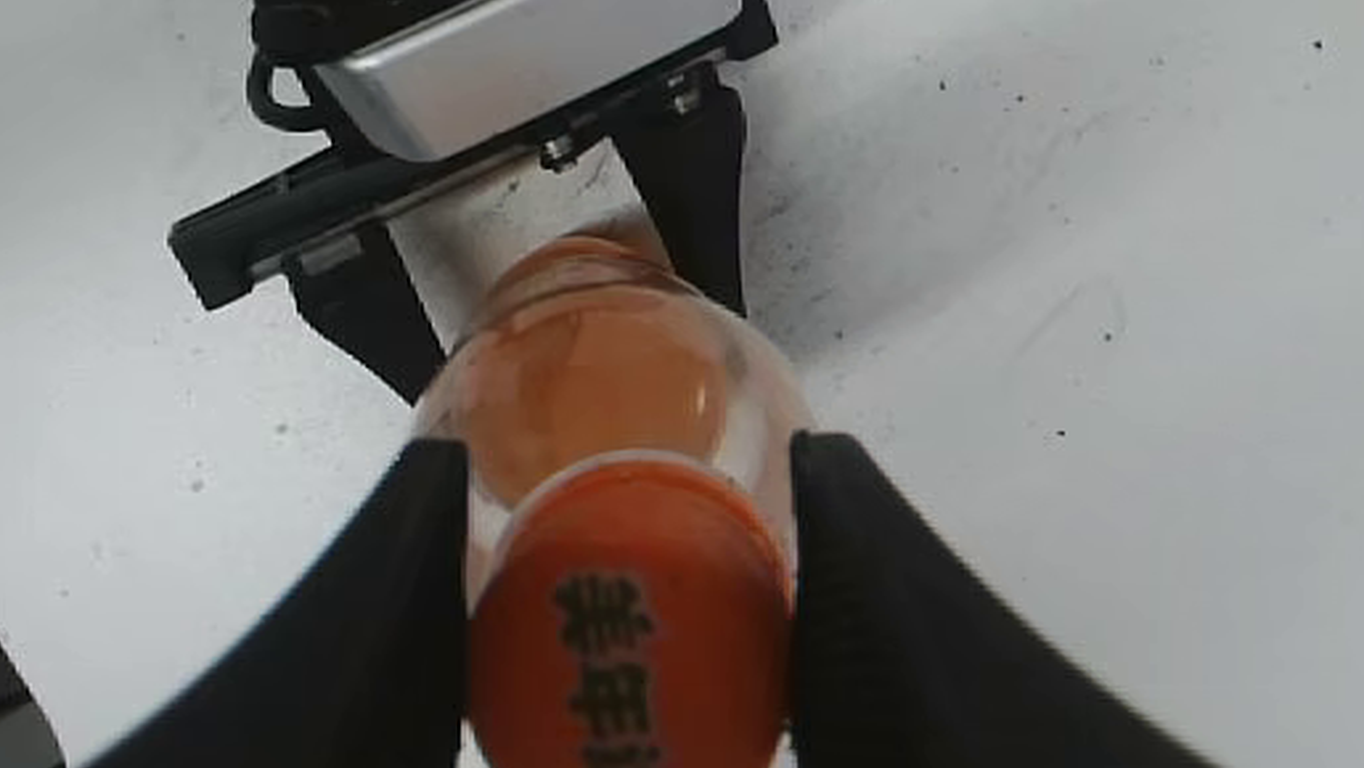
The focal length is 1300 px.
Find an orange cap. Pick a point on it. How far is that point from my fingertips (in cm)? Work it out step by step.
Where the fingertips would meet: at (634, 547), depth ~ 12.1 cm
Orange cap: at (631, 613), depth ~ 10.6 cm
Forward = object depth - fingertip depth = 10.6 - 12.1 = -1.5 cm
Right of the fingertips ~ 0.0 cm
Down from the fingertips ~ 0.2 cm
Straight-line distance = sqrt(forward**2 + right**2 + down**2) = sqrt((-1.5)**2 + 0.0**2 + 0.2**2) = 1.5 cm
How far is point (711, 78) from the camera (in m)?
0.28
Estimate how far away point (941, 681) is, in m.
0.08
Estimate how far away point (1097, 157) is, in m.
0.34
